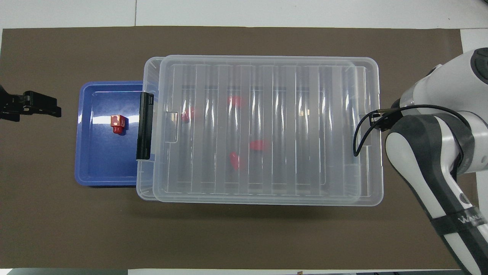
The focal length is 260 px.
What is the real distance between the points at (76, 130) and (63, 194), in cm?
20.7
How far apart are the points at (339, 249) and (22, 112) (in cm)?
87.7
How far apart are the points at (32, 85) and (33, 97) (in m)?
0.553
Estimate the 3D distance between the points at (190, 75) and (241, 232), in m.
0.499
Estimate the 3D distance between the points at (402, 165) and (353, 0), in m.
0.752
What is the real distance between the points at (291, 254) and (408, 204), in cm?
40.5
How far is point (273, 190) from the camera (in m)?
0.664
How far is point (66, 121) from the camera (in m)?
0.861
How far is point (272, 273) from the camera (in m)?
0.811
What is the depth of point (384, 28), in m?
0.900
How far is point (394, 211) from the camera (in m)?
0.830
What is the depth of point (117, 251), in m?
0.811
